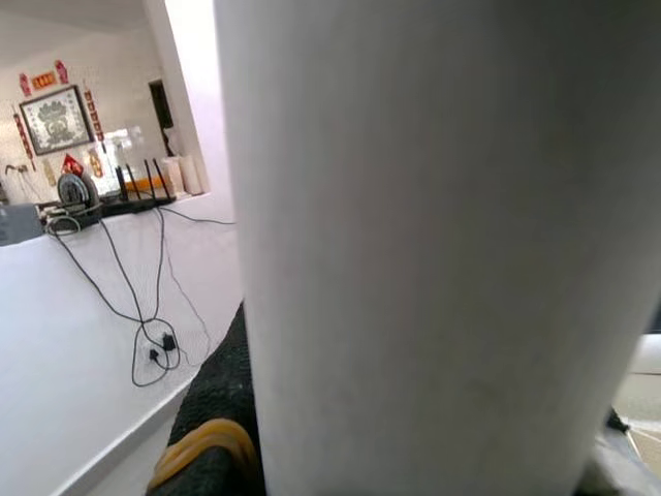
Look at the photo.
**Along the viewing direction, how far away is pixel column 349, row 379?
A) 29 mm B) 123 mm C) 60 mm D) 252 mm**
C

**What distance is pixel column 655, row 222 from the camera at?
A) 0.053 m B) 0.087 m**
A

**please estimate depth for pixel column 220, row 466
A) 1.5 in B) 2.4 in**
B

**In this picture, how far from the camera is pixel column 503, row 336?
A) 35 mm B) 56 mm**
B

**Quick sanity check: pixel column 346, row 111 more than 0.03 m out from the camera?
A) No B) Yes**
B

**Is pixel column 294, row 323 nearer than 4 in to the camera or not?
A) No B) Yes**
B

